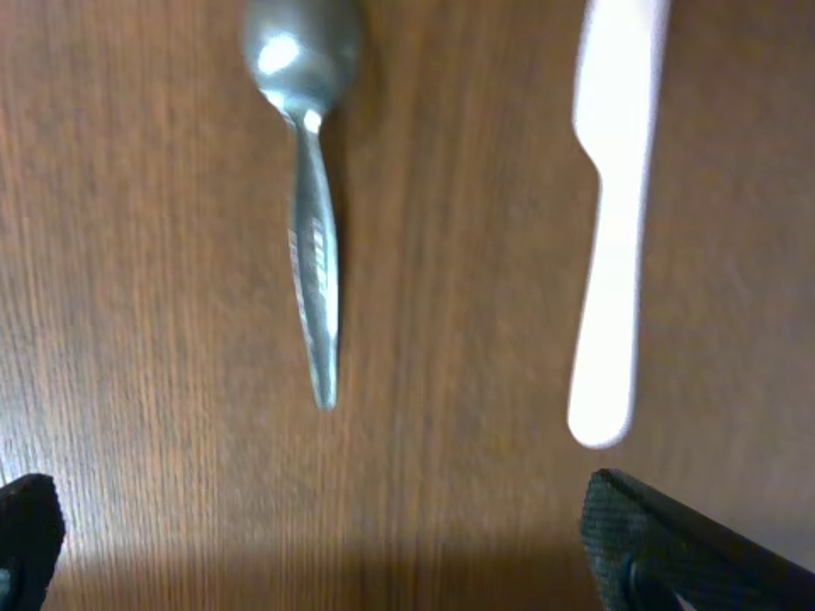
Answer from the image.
Prompt: If a text caption were centered exactly between the handle at (314, 246) and the white plastic knife at (620, 58), on which side of the caption would the handle at (314, 246) be: left or right? Return JSON.
Response: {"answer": "left"}

Prompt: Put a dot at the midpoint of the spoon at (303, 33) and the white plastic knife at (620, 58): is the spoon at (303, 33) to the dot's right or left? Return JSON.
Response: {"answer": "left"}

Prompt: If fog creeps into the image from the top edge, which of the spoon at (303, 33) or the handle at (314, 246) is swallowed first? Return JSON.
Response: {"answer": "the spoon"}

